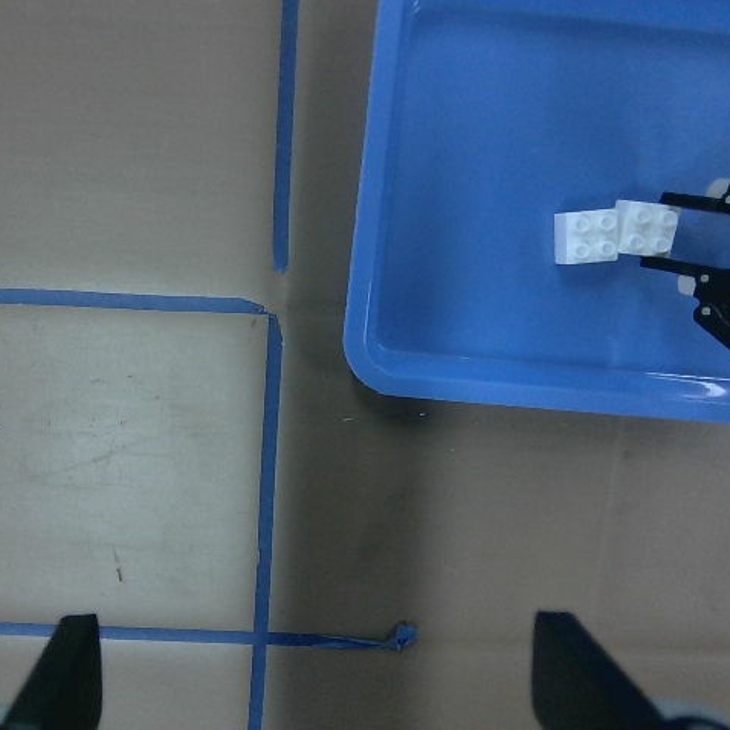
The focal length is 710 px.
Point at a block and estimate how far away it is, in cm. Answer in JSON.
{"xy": [585, 234], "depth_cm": 43.7}
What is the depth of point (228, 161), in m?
0.45
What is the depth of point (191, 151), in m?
0.45
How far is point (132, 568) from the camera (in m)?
0.50
